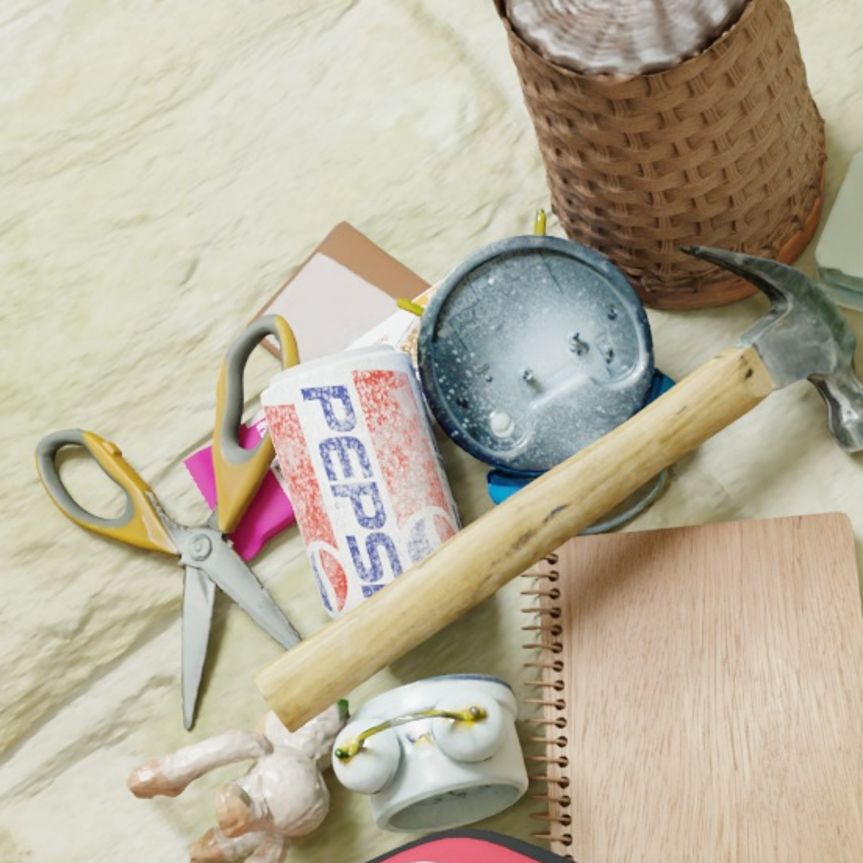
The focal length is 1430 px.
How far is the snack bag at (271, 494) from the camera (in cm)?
77.1
